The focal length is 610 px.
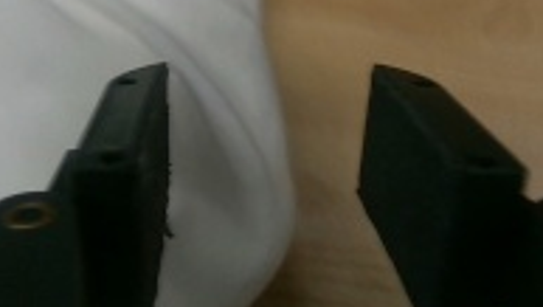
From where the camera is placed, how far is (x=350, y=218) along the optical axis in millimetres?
144

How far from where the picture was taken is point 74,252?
64 mm

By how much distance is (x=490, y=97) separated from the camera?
0.158 metres

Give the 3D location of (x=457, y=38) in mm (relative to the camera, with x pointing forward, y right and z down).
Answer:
(167, 49, -31)

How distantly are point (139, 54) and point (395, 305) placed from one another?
85mm

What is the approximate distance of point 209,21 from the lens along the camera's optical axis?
0.155 metres

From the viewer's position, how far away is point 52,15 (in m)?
0.163

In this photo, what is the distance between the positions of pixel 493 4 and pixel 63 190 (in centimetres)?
13.9

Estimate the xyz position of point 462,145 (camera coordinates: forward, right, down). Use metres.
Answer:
(0.080, 0.024, -0.001)

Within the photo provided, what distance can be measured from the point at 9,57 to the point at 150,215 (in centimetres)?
10.3

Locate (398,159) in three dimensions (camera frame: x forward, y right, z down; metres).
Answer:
(0.091, 0.018, 0.001)

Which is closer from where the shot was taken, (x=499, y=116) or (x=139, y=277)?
(x=139, y=277)

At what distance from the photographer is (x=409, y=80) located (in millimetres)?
97

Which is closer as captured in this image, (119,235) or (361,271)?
(119,235)

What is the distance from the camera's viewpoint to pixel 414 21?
0.169 m

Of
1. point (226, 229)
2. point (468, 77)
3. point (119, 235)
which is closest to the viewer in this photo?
point (119, 235)

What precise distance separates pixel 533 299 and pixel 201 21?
0.354 feet

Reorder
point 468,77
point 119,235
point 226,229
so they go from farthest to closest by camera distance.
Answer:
point 468,77
point 226,229
point 119,235

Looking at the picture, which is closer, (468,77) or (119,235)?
(119,235)

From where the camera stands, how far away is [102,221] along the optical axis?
0.073 metres

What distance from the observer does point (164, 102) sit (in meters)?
0.094
